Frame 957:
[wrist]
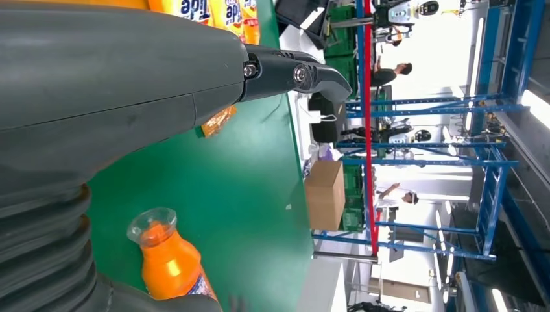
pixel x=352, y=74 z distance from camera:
2.33 metres
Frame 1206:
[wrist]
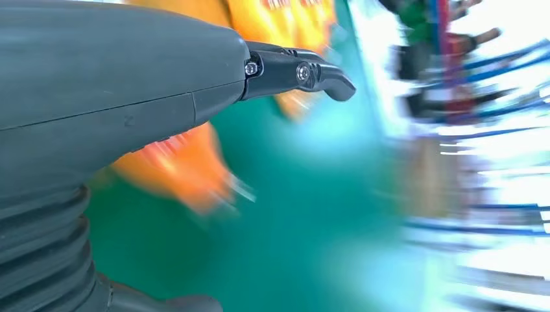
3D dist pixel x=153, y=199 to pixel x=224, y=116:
0.13 metres
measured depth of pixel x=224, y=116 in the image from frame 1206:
0.35 metres
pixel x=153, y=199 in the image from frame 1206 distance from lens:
0.27 metres
